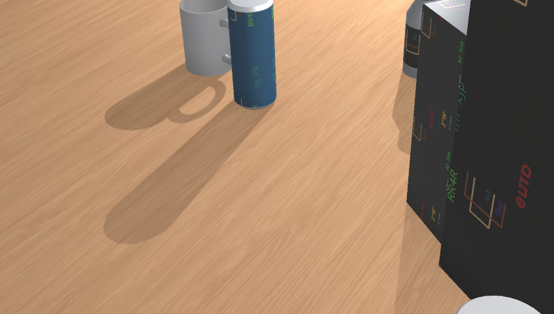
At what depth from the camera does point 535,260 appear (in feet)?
1.785

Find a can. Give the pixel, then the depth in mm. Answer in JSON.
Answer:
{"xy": [252, 52], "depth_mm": 869}

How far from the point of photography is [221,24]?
0.953 m

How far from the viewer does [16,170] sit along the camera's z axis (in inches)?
32.56

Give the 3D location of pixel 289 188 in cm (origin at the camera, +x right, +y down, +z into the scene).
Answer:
(1.3, 3.3, 78.3)

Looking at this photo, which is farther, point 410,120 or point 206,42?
point 206,42

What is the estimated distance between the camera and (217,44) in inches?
38.18

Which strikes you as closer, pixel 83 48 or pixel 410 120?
pixel 410 120

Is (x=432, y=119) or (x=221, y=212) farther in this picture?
(x=221, y=212)

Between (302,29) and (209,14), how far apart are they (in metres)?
0.201

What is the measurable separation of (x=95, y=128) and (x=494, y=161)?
0.507 metres

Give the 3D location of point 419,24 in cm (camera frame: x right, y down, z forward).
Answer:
(17.7, -16.4, 92.6)

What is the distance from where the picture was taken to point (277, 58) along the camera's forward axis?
3.372 ft

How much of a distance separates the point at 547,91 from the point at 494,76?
0.053m

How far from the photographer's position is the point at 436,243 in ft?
2.313

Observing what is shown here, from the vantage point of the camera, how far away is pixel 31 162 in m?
0.839

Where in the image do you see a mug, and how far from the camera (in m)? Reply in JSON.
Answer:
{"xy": [206, 36], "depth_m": 0.960}

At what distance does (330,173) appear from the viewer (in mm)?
803

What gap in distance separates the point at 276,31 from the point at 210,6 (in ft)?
0.431
